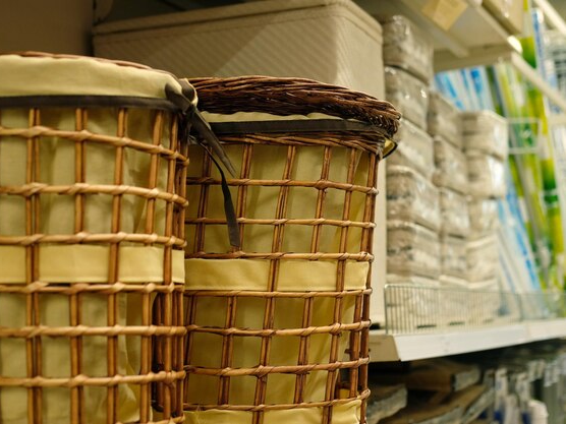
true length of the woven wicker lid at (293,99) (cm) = 37
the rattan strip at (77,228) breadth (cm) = 1
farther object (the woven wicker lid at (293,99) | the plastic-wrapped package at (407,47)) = plastic-wrapped package
